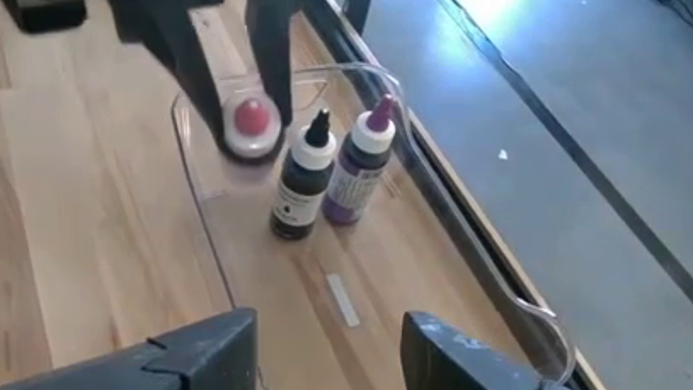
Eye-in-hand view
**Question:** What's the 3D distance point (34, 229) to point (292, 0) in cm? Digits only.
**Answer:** 25.9

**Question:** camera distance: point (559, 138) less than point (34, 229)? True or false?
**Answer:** False

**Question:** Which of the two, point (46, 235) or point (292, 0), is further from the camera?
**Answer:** point (46, 235)

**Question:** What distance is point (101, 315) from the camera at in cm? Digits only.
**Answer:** 34.8

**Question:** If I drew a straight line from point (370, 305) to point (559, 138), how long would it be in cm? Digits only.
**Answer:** 174.3

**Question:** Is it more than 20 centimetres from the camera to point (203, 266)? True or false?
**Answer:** True

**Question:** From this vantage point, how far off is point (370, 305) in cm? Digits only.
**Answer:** 40.9

